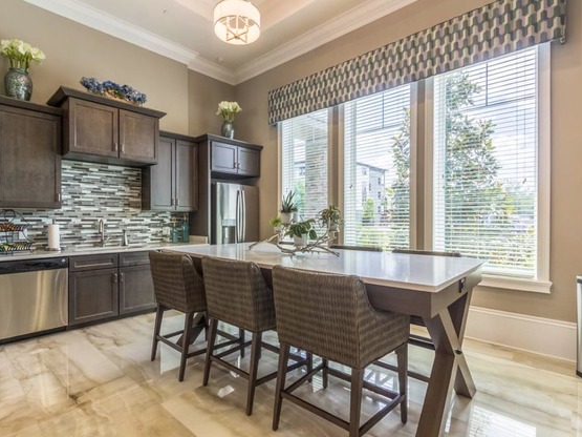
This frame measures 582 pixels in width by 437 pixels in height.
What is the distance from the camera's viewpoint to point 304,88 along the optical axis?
436 centimetres

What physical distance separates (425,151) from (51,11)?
4355mm

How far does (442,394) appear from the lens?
1.70 metres

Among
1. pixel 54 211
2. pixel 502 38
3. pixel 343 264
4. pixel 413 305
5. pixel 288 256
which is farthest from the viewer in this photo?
pixel 54 211

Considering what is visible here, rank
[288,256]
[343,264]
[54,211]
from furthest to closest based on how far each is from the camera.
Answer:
1. [54,211]
2. [288,256]
3. [343,264]

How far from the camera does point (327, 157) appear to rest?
433cm

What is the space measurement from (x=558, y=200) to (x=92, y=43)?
5090 mm

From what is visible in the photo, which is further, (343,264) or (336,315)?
(343,264)

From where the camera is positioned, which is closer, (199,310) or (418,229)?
(199,310)

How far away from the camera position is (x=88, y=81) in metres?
3.41

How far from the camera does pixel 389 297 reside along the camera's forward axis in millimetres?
1507

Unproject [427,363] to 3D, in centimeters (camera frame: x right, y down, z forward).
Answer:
(108, 116, 266)

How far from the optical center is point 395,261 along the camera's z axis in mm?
2158

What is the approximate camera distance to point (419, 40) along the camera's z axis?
11.0 feet

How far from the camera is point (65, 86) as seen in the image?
348 cm

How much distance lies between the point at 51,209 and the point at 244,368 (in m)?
2.75

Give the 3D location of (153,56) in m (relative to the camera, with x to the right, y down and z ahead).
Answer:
(-1.90, -2.23, 4.39)

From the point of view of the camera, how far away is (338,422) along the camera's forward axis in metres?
1.56

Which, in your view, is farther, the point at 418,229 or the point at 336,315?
the point at 418,229

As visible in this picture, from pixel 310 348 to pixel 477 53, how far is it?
297 cm

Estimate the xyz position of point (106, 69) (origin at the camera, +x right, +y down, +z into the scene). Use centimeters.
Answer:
(-230, -184, 393)

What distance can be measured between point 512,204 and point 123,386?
138 inches

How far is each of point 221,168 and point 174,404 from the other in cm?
324
